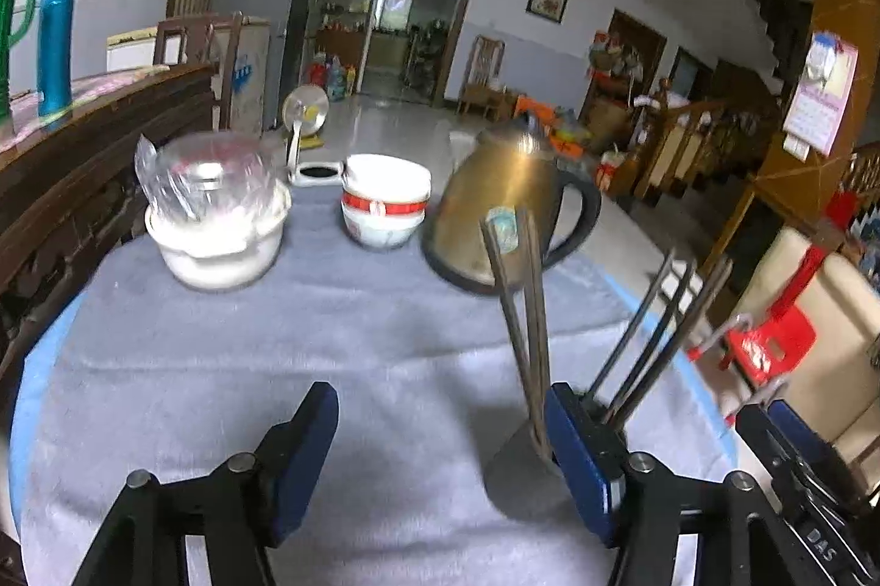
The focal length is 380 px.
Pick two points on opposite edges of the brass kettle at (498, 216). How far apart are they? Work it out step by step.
True span ≈ 20.6 cm
Endpoints: (437, 272), (558, 163)
Span in the image = √((558 - 437)² + (272 - 163)²) = 163 px
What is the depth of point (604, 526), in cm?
6.4
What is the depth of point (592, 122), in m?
4.21
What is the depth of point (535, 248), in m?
0.21
